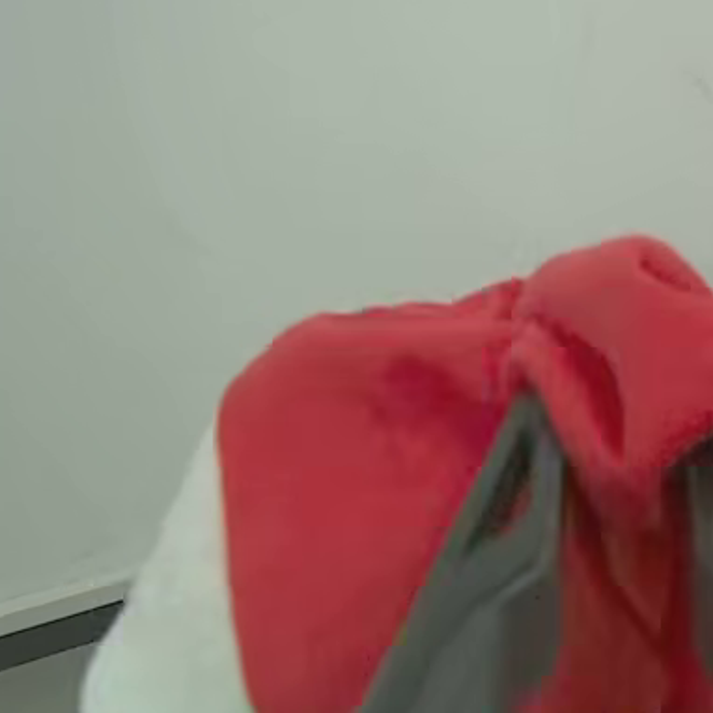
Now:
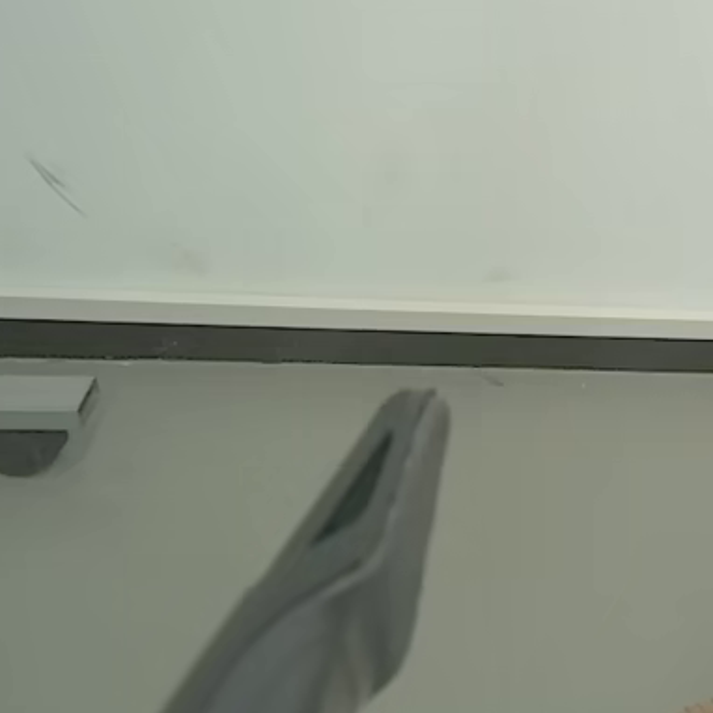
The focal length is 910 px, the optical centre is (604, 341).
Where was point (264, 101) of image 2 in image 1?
out of view
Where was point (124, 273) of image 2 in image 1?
out of view
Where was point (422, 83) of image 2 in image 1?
out of view
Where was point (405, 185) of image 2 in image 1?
out of view
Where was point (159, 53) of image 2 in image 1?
out of view
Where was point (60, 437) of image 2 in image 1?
out of view
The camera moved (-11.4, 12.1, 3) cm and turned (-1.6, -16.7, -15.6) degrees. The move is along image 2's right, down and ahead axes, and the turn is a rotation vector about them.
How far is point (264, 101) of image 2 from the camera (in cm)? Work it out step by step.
Match in image 1: out of view, so can't triangulate
Depth ~ 70.8 cm
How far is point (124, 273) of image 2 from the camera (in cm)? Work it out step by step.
Match in image 1: out of view, so can't triangulate
Depth ~ 78.9 cm
